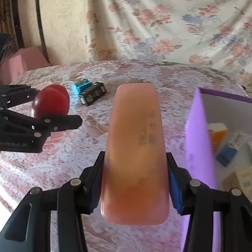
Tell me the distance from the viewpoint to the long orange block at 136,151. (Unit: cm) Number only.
10.4
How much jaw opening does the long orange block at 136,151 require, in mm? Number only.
45
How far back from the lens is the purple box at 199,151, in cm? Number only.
19.7
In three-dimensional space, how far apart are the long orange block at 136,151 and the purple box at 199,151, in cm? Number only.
13.6
